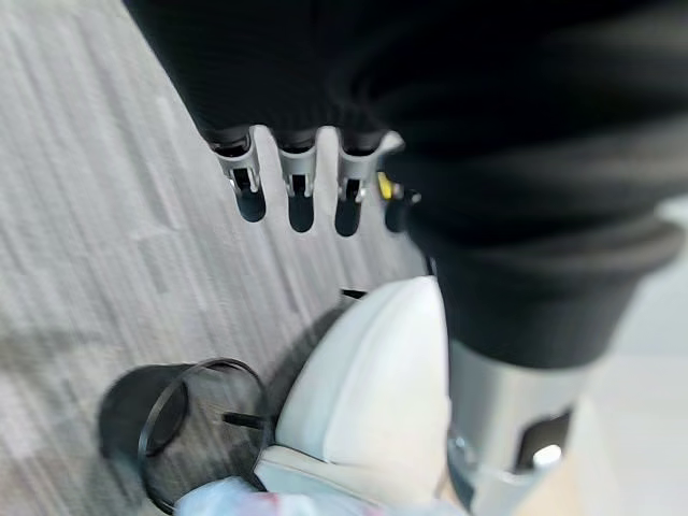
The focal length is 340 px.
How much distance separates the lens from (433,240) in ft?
0.205

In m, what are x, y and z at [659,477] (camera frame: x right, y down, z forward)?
(0.863, 0.561, 0.928)

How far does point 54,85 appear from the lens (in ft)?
1.779

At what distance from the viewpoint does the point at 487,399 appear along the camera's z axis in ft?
0.227

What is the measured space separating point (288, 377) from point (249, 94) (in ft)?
2.845

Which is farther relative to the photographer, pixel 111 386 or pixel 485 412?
pixel 111 386

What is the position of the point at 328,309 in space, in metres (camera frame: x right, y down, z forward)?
(-0.070, 0.096, 1.019)

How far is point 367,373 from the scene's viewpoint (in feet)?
2.086

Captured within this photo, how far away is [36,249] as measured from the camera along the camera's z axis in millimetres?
506

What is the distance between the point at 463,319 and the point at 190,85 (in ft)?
0.247

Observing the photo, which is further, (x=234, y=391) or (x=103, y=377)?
(x=234, y=391)

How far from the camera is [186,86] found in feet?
0.239

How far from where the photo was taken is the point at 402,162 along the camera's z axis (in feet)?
0.195

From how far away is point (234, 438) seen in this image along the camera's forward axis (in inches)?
28.98

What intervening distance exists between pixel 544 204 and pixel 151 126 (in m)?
0.791

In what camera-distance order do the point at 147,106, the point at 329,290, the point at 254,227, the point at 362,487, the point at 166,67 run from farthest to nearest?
the point at 329,290 → the point at 254,227 → the point at 147,106 → the point at 362,487 → the point at 166,67

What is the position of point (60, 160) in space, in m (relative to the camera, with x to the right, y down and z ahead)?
(-0.468, -0.189, 0.540)

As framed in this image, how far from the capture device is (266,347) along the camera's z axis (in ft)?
2.702

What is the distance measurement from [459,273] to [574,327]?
20 mm

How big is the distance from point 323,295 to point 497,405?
945mm

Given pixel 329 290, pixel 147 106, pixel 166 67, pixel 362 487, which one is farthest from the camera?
pixel 329 290

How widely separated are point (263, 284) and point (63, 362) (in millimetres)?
405

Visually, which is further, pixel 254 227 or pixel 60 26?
pixel 254 227
